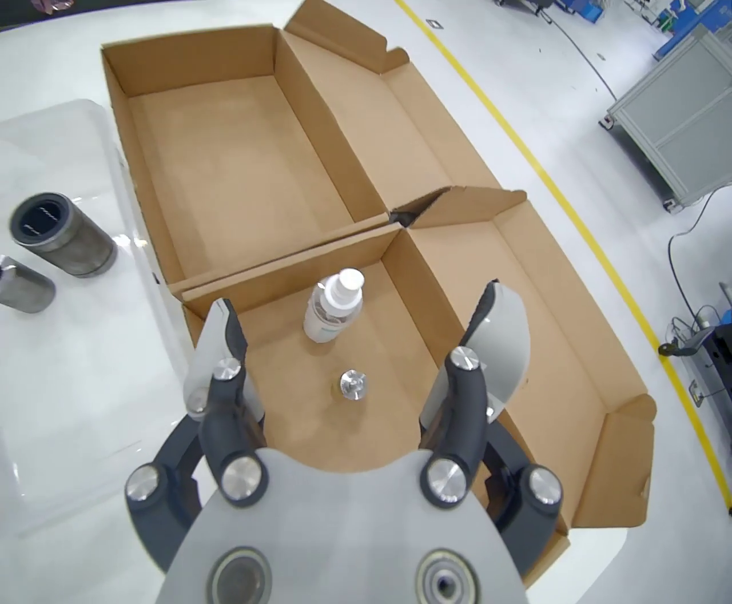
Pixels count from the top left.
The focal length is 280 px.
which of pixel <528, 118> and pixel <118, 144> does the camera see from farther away Out of pixel <528, 118> and pixel <118, 144>, the one further from the camera is pixel <528, 118>.
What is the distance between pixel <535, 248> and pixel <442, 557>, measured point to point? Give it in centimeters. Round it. The 3D distance between pixel <535, 248> and pixel <442, 557> comes to 42 cm.
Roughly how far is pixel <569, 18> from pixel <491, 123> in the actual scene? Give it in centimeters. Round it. The distance of pixel <569, 18> from pixel <491, 123> is about 260 cm.
